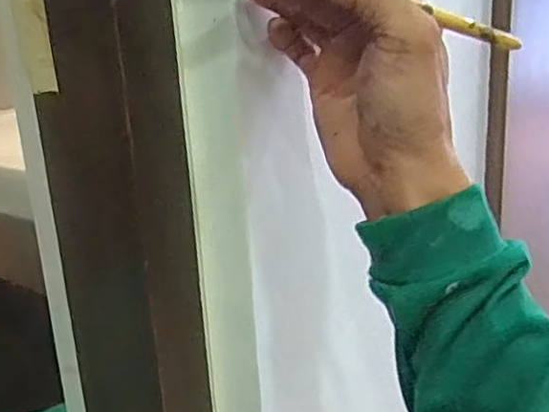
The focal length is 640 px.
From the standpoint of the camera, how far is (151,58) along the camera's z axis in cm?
37.1

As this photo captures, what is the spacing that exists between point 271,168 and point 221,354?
131mm

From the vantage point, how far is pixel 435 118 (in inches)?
12.16

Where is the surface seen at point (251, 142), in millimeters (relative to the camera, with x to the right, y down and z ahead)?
(-14, -37, 380)

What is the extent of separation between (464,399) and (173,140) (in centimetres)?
20.9

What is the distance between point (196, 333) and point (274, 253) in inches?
3.04

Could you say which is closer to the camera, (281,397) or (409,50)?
(409,50)

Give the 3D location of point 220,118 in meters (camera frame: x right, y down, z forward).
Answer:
(-0.032, -0.052, 0.377)

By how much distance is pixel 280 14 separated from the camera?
0.366 m

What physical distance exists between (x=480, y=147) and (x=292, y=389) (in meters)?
0.371

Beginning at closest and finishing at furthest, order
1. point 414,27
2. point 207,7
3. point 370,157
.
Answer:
point 414,27
point 370,157
point 207,7

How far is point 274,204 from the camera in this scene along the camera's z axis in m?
0.410

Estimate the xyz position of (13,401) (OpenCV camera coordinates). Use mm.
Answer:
(-415, 312, 991)

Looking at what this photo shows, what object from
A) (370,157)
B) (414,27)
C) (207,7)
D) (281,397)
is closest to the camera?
(414,27)

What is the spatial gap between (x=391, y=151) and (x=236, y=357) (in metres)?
0.186

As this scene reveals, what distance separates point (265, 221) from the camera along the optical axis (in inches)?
15.85

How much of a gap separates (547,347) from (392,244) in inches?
3.19

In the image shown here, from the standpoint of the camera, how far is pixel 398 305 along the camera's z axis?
1.092 ft

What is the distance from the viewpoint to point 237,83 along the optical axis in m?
0.367

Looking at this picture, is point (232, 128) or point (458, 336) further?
point (232, 128)

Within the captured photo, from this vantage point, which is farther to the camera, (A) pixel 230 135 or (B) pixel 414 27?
(A) pixel 230 135

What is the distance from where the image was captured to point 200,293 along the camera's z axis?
0.422m

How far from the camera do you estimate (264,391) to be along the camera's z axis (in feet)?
1.401
